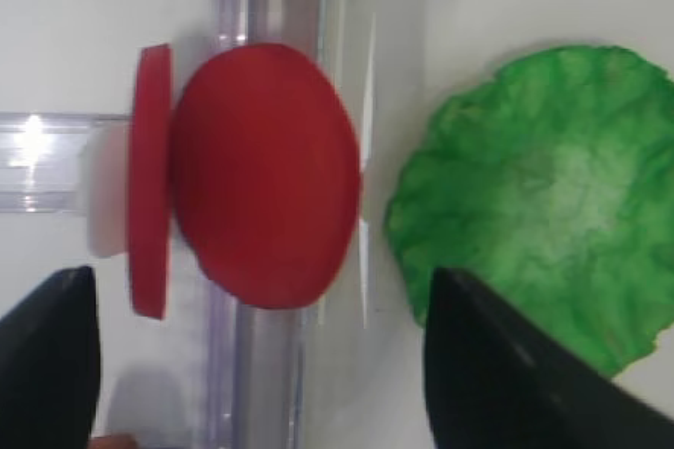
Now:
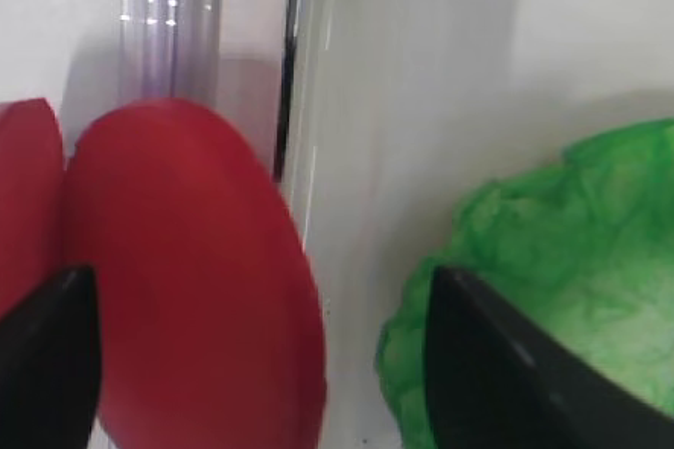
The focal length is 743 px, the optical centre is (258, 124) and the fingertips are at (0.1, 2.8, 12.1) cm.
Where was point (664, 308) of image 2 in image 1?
[570, 177]
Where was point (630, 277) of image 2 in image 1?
[546, 157]
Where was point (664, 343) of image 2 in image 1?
[573, 203]
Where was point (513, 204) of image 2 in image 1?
[465, 112]
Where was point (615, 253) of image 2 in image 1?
[534, 141]
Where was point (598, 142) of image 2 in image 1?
[515, 65]
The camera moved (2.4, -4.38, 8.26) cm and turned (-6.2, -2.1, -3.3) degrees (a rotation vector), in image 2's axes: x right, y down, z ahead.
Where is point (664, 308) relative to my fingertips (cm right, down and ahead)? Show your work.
Match in image 1: (570, 177)
Lens distortion: small
Corrected for the turn = (570, 177) rotated by (6.2, 2.1, 3.3) degrees = (600, 116)
Disparity in y = 116 - 308 = -192 px
Pixels from centre = 116 - 124 = -8 px
Depth = (focal length * move down - pixels from centre * move ahead) / disparity = (743 * (-4.38) - (-8) * 8.26) / (-192) = (-3254.34 - (-66.08)) / (-192) = -3188.26 / (-192) = 16.6 cm
Right of the camera: about 8.9 cm
Down from the camera: about 4.1 cm
From the fingertips = (right, down, depth) - fingertips = (8.9, 4.1, 16.6) - (0.1, 2.8, 12.1) = (8.8, 1.3, 4.5) cm
Between the fingers? no
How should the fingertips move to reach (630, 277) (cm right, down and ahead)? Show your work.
Match in image 1: (546, 157)
Lens distortion: small
Corrected for the turn = (546, 157) rotated by (6.2, 2.1, 3.3) degrees = (578, 94)
Disparity in y = 94 - 277 = -183 px
Pixels from centre = 94 - 124 = -30 px
Depth = (focal length * move down - pixels from centre * move ahead) / disparity = (743 * (-4.38) - (-30) * 8.26) / (-183) = (-3254.34 - (-247.8)) / (-183) = -3006.54 / (-183) = 16.4 cm
Right of the camera = (x - centre x) * depth / focal length = (630 - 258) * 16.4 / 743 = 8.2 cm
Down from the camera = (y - centre y) * depth / focal length = (277 - 124) * 16.4 / 743 = 3.4 cm
From the fingertips = (right, down, depth) - fingertips = (8.2, 3.4, 16.4) - (0.1, 2.8, 12.1) = (8.1, 0.6, 4.3) cm
Between the fingers? no
